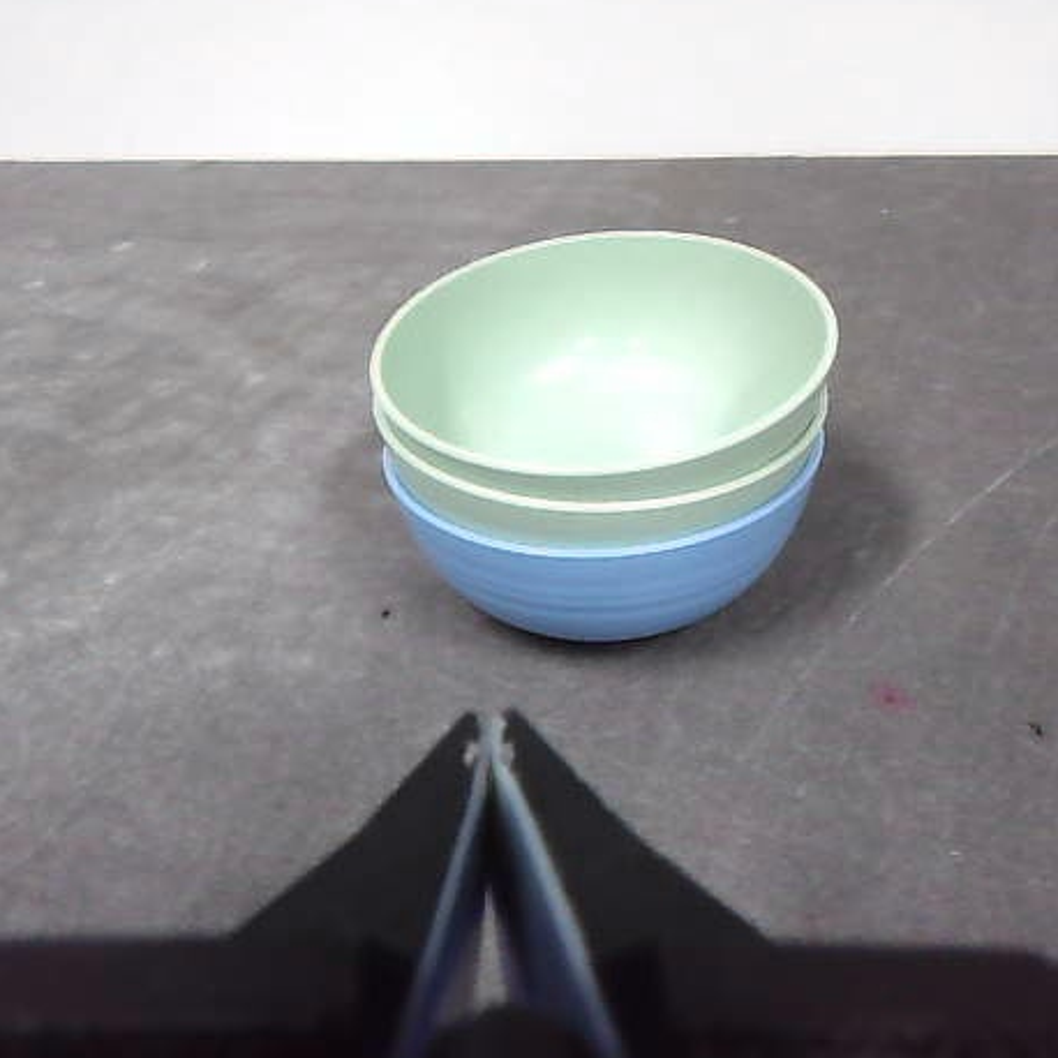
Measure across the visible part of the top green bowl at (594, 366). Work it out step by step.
True size ≈ 12.7 cm
Edges: (373, 366), (828, 366)
Apparent size = 828 − 373 = 455 px
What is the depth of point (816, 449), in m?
0.302
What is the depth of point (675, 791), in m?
0.276
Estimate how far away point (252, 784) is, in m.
0.293
